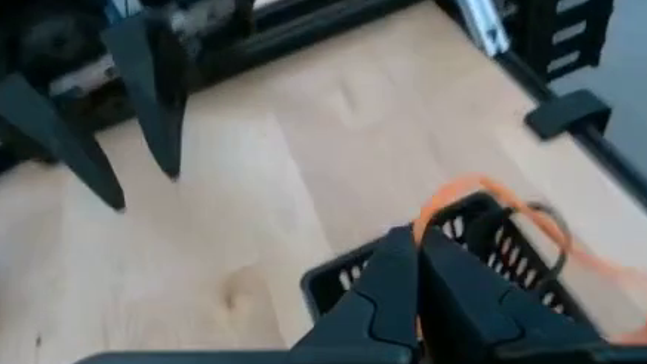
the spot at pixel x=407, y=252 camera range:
9 cm
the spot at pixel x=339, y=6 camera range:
47 cm
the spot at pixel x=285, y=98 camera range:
43 cm
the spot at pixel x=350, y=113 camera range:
39 cm
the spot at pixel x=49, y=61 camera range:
24 cm
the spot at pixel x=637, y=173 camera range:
29 cm
